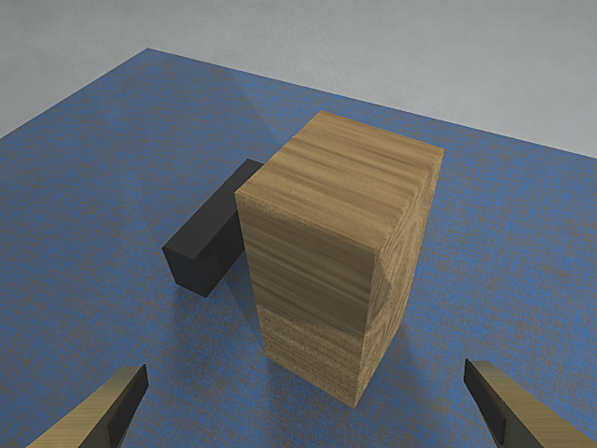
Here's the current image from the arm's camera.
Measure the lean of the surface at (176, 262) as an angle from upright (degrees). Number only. 0
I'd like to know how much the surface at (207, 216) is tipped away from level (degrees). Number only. 0
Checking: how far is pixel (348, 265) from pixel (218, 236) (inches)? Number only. 4
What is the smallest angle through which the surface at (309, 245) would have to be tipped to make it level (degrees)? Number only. 90
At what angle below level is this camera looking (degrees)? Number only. 47
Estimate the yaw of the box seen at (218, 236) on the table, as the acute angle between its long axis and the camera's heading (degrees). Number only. 31
